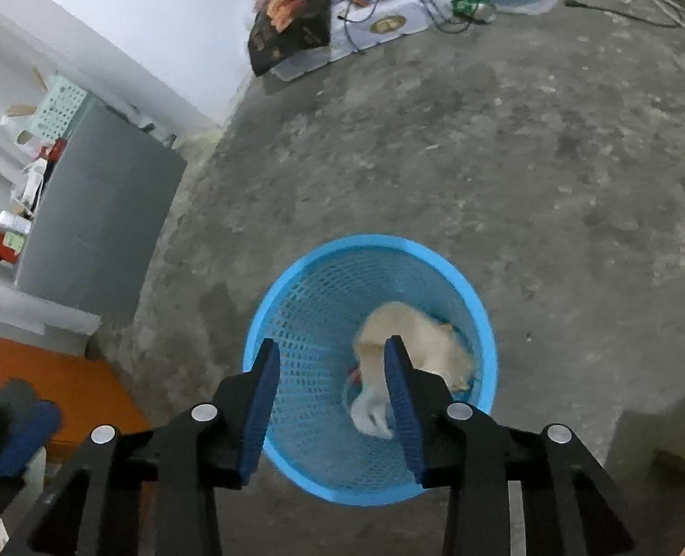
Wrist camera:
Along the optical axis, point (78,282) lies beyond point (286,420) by 379 mm.
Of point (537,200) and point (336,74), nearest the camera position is point (537,200).
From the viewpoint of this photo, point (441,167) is 529 mm away.
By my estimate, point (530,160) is 454 mm from the camera.
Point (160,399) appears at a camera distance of 691 mm.
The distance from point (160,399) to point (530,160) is 905 mm.
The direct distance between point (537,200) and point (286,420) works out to 445 mm.
